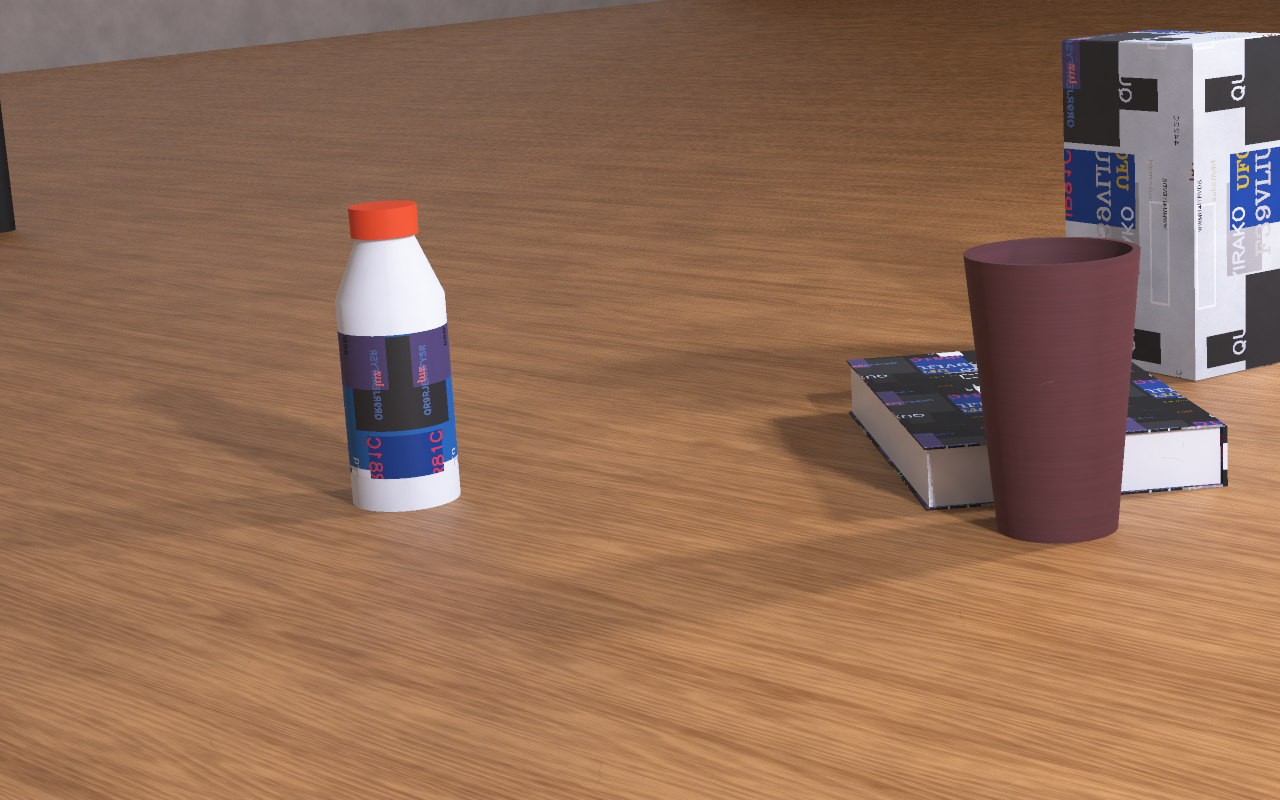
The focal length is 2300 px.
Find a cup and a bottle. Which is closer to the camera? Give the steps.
Cup: pixel (1054, 379), depth: about 88.9 cm
Bottle: pixel (395, 365), depth: about 100.4 cm
Depths: 88.9 < 100.4
Closer to the camera: cup
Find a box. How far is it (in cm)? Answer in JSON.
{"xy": [1182, 187], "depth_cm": 115.8}
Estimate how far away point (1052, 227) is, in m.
1.700
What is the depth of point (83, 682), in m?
0.816
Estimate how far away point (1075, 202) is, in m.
1.227
